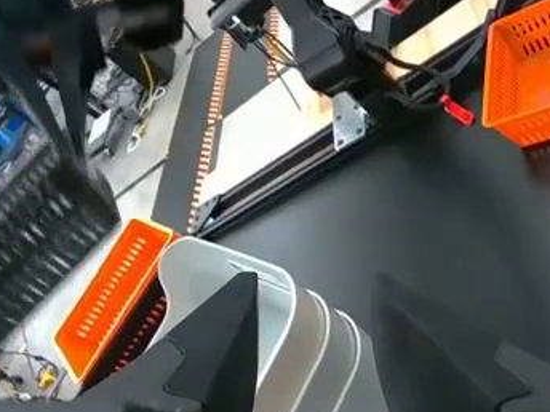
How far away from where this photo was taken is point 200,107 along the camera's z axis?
3.525 m

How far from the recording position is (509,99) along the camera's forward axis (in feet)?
1.732

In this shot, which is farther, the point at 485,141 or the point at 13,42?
the point at 485,141

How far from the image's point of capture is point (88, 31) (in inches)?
11.90

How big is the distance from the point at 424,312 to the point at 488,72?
500 millimetres

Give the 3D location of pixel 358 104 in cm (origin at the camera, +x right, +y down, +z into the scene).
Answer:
(11.4, -13.8, 70.7)

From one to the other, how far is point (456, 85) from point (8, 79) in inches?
19.97

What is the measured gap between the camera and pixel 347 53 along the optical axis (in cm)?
58.7

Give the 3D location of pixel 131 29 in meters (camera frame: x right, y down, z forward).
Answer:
(-0.093, -0.114, 0.332)

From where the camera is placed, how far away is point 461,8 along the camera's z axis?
27.72 inches

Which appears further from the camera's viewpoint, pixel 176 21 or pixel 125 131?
pixel 125 131

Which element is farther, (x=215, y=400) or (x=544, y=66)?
(x=544, y=66)

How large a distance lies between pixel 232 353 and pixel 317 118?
0.738 meters

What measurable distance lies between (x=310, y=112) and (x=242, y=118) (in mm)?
2196

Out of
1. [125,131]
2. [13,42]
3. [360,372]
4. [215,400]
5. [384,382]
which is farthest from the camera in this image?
[125,131]

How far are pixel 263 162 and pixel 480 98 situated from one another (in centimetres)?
35.4

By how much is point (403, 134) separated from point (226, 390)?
609 millimetres

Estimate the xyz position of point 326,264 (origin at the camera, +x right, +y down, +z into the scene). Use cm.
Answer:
(6.1, 6.8, 61.0)

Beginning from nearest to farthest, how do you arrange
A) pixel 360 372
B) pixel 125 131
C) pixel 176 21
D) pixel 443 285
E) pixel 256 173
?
pixel 360 372 → pixel 176 21 → pixel 443 285 → pixel 256 173 → pixel 125 131

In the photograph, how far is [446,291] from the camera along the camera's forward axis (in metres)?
0.480

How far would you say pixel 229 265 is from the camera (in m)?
0.295

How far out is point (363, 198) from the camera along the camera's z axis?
2.065 ft

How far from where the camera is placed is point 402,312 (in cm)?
8.6
